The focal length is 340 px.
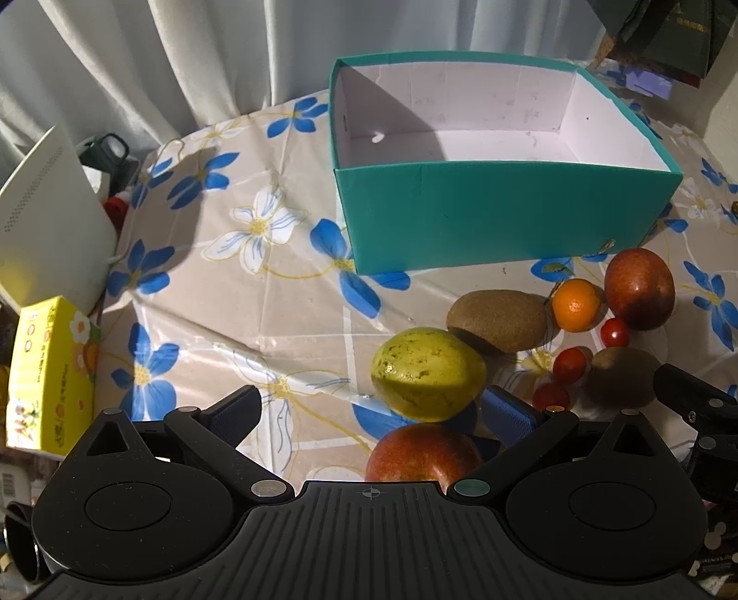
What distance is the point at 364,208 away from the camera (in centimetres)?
21.6

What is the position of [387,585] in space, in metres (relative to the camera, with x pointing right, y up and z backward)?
(0.003, -0.040, -0.037)

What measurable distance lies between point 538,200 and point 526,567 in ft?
0.74

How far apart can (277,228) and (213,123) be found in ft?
0.96

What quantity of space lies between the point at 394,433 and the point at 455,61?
1.183 feet

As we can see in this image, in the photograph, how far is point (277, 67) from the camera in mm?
395

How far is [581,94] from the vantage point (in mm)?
294

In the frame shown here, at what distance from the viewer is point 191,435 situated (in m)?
0.08

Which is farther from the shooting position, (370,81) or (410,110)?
(410,110)

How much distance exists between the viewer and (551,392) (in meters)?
0.20

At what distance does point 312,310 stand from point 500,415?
0.611 ft

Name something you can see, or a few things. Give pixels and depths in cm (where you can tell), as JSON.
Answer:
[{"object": "yellow-green mango", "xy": [427, 374], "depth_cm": 18.0}, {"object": "yellow carton", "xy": [51, 379]}, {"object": "white appliance", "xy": [51, 217]}, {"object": "red apple", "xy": [639, 289], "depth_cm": 20.3}, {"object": "empty teal box", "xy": [508, 217], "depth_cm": 22.7}]

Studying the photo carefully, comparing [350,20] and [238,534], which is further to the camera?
[350,20]

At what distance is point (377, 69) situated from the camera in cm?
30.4

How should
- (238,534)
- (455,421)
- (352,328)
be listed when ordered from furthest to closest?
1. (352,328)
2. (455,421)
3. (238,534)

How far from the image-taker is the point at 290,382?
24.4 centimetres

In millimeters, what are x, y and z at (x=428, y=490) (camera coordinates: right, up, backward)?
(12, -37, -60)

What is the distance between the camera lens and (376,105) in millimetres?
343
